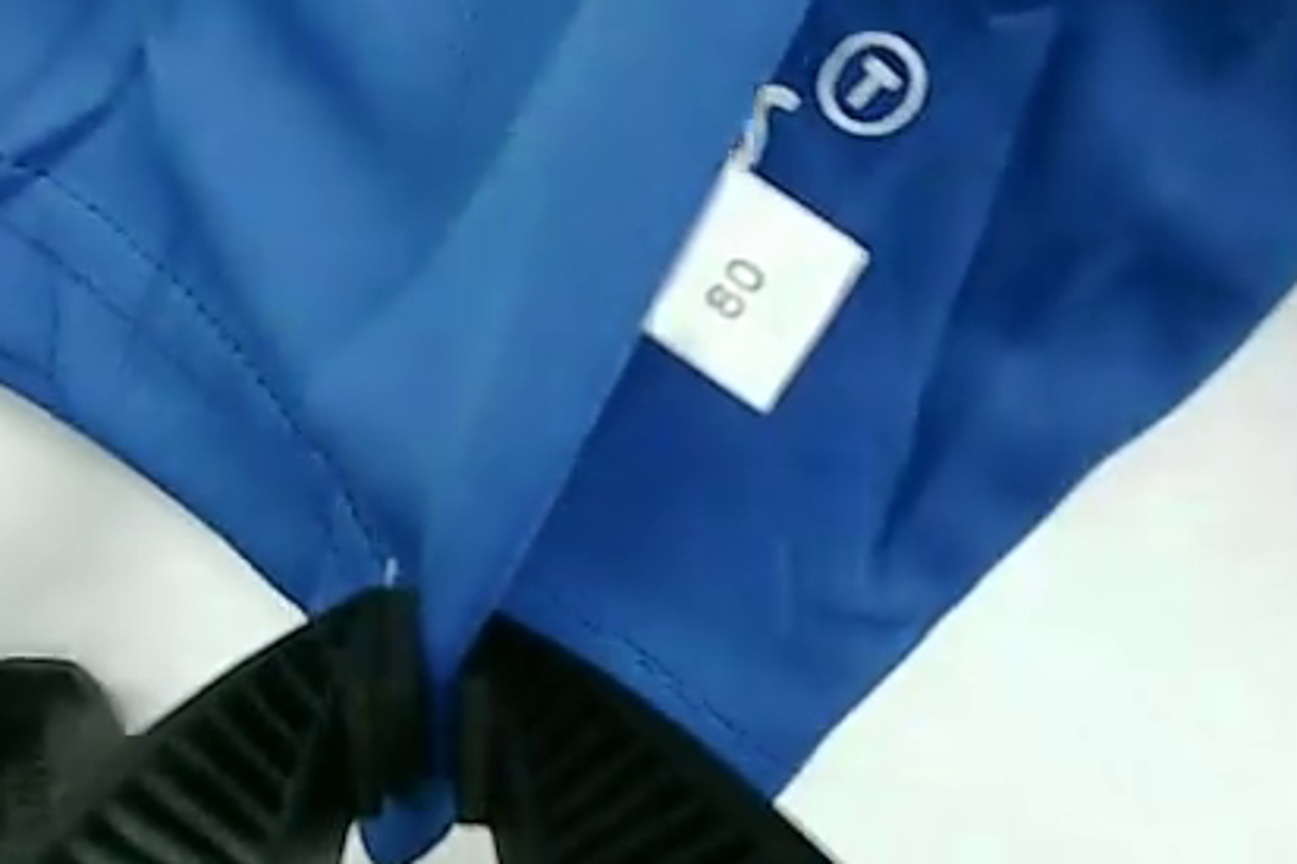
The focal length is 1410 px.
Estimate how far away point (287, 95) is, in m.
0.173
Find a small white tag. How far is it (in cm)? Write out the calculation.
Position in the image: (764, 274)
Endpoints: (697, 366), (803, 207)
Apparent size = sqrt((803 - 697)^2 + (366 - 207)^2) = 191 px
True size ≈ 2.5 cm
Depth = focal length * true size / apparent size = 1410 * 2.5 / 191 = 18.5 cm
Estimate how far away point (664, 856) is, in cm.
9.6
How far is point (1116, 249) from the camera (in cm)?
18.0
